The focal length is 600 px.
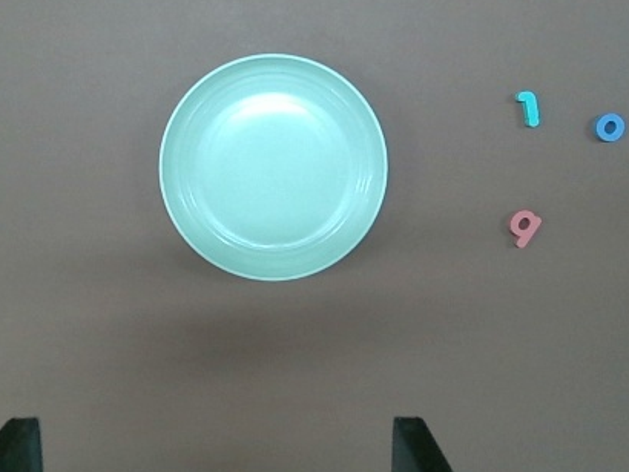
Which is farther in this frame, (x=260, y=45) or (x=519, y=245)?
(x=519, y=245)

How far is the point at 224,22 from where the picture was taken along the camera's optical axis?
1.664 ft

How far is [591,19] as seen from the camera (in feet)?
1.757

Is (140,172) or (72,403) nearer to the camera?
(140,172)

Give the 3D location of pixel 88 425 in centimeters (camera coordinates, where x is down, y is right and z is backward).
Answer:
(18.6, -22.2, -57.1)

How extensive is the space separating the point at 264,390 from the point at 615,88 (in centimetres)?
42.5

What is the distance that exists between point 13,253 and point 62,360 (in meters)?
0.113

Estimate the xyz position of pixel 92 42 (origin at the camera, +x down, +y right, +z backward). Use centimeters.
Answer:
(-17.1, -19.5, -50.0)

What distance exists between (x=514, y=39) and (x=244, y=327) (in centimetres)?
35.7

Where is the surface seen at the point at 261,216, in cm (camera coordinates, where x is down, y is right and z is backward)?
(-1.8, -4.9, -53.8)

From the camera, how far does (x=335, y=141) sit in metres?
0.531

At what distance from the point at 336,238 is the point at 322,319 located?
0.276ft

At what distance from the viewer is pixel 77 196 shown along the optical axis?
526mm

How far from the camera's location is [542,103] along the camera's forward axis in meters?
0.547

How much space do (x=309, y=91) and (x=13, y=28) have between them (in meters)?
0.268

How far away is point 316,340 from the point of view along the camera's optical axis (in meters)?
0.573

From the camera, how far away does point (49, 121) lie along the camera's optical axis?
51.0 cm

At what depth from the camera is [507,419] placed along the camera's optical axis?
0.606 meters

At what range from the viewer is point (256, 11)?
50.8 cm

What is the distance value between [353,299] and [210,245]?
0.144 metres

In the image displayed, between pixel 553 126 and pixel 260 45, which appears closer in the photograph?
pixel 260 45
